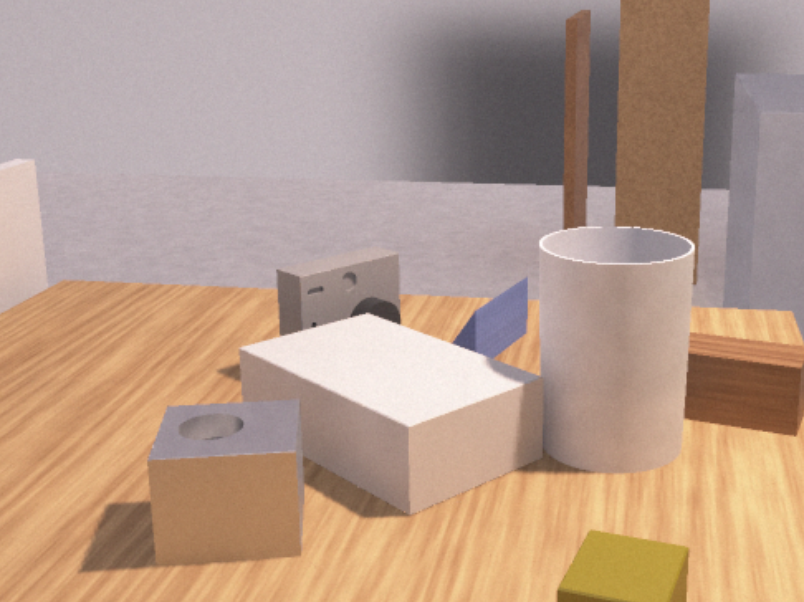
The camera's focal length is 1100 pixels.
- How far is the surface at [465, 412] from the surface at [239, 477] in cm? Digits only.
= 14
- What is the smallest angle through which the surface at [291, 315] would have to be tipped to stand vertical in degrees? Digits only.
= 0
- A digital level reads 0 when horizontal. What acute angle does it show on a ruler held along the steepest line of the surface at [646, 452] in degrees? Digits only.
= 89
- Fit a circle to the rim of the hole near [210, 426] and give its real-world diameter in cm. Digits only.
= 4
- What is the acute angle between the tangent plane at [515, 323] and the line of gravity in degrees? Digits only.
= 0
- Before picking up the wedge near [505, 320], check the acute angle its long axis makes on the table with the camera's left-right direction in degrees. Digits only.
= 61
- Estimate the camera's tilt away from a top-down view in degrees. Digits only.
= 73
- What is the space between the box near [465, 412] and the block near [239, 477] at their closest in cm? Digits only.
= 3
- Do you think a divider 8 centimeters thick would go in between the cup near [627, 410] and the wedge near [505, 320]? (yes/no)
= yes
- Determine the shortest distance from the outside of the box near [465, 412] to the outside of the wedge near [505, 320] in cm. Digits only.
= 6
